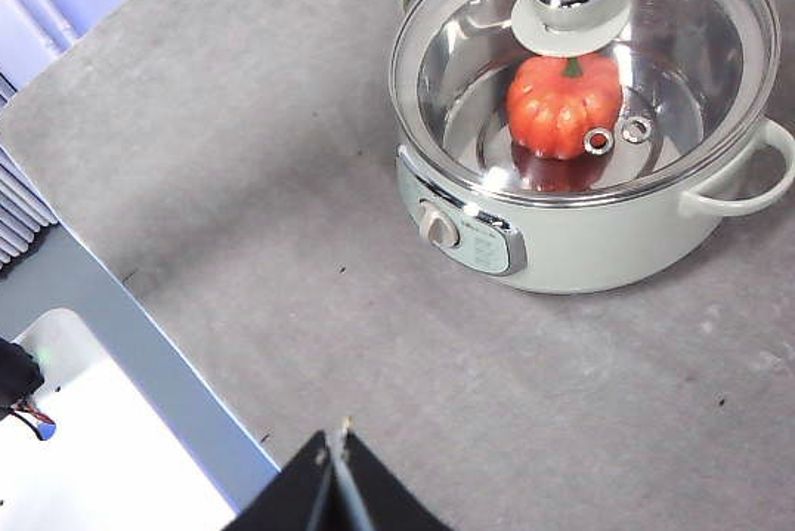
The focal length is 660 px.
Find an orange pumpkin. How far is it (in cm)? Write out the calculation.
Pixel: (560, 98)
Endpoints: (507, 110), (620, 104)
Size in pixels = sqrt((620 - 507)^2 + (110 - 104)^2) = 113 px
Physical size ≈ 7.8 cm
Depth = focal length * physical size / size in pixels = 660 * 7.8 / 113 = 45.6 cm
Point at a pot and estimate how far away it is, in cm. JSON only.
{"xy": [582, 224], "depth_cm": 41.1}
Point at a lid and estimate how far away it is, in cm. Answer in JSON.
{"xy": [687, 43], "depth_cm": 47.6}
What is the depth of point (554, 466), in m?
0.464
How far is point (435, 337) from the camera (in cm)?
52.6
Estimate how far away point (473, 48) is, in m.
0.522
